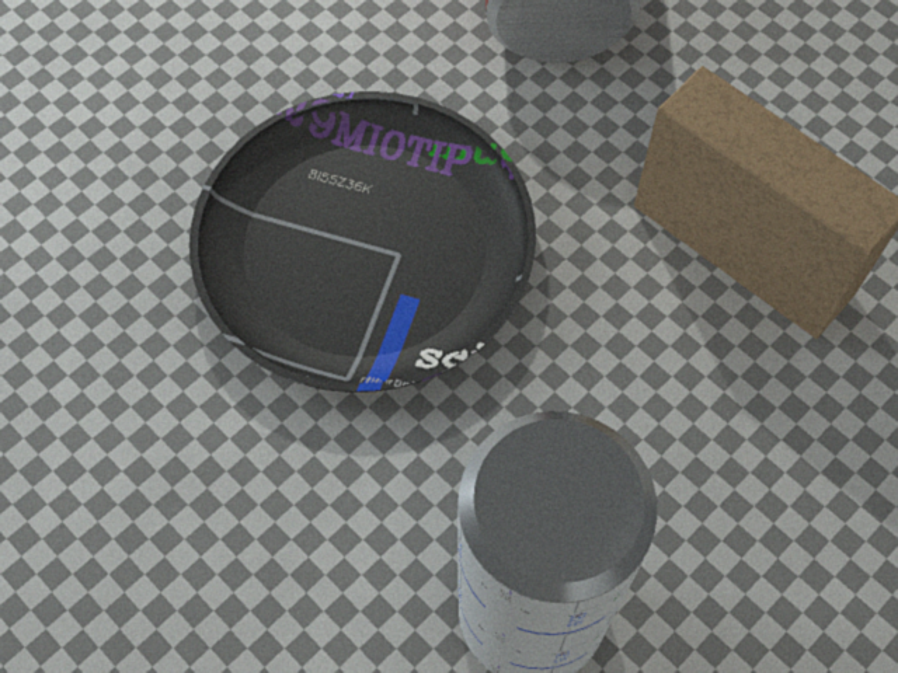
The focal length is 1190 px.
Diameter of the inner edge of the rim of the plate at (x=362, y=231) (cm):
13.6
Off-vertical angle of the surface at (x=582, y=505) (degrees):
90
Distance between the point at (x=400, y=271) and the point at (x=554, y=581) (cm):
21.5
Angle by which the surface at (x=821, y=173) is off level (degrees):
0
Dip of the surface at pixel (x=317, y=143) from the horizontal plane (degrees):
20
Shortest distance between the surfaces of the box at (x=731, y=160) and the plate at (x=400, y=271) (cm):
4.5
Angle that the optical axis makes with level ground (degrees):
64
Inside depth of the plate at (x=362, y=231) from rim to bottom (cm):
1.2
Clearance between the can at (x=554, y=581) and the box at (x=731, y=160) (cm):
13.4
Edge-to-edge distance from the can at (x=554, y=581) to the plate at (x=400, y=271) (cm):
6.9
